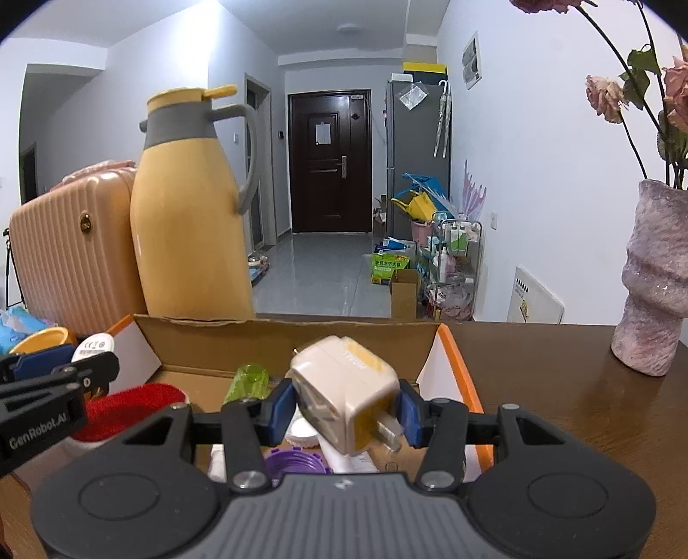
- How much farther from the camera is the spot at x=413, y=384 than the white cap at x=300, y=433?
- 73 mm.
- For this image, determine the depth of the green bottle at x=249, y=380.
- 269 mm.
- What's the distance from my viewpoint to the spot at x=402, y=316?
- 2025 mm.
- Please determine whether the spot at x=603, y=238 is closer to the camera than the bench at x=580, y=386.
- No.
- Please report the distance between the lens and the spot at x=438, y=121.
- 2330 mm.
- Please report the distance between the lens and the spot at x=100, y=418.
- 172 mm.
